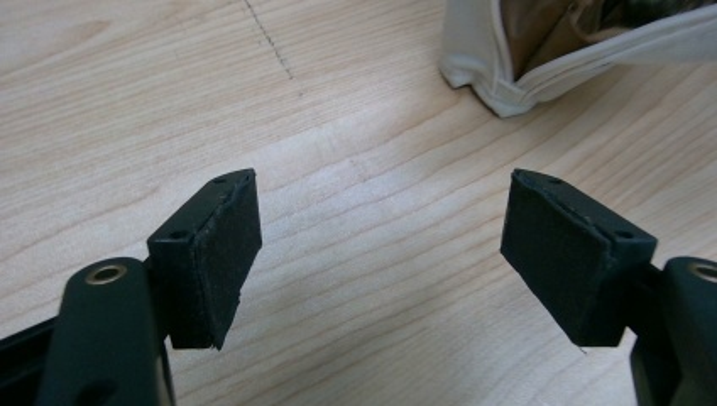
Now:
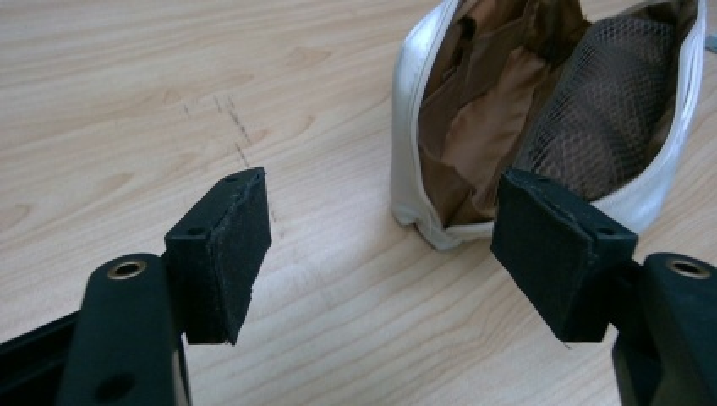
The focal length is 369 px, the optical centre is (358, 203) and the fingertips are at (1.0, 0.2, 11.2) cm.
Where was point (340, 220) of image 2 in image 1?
[375, 80]
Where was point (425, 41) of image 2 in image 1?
out of view
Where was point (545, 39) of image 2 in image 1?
out of view
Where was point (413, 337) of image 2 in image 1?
[470, 216]
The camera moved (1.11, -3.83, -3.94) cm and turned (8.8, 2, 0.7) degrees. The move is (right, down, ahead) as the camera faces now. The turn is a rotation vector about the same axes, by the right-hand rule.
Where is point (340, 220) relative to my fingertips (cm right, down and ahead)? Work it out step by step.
Match in image 1: (375, 80)
Lens distortion: small
With the camera's turn undone = (375, 80) rotated by (-8.8, -2, -0.7) degrees = (361, 140)
Shift in y = 140 − 220 = -80 px
Pixels from centre = 140 − 203 = -63 px
Depth = (focal length × move down − pixels from centre × move ahead) / shift = (369 × (-3.83) − (-63) × (-3.94)) / (-80) = (-1413.27 − 248.22) / (-80) = -1661.49 / (-80) = 20.8 cm
Right of the camera = (x − centre x) × depth / focal length = (340 − 358) × 20.8 / 369 = -1.0 cm
Down from the camera = (y − centre y) × depth / focal length = (220 − 203) × 20.8 / 369 = 1.0 cm
Offset = (right, down, depth) − fingertips = (-1.0, 1.0, 20.8) − (1.0, 0.2, 11.2) = (-2.0, 0.8, 9.6) cm
Between the fingers? no
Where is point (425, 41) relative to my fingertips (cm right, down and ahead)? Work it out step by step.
Match in image 1: out of view, so can't triangulate
Depth ≈ 14.3 cm
Right of the camera = (x − centre x) × depth / focal length = (425 − 358) × 14.3 / 369 = 2.6 cm
Down from the camera = (y − centre y) × depth / focal length = (41 − 203) × 14.3 / 369 = -6.3 cm
Offset = (right, down, depth) − fingertips = (2.6, -6.3, 14.3) − (1.0, 0.2, 11.2) = (1.6, -6.5, 3.1) cm
Between the fingers? no
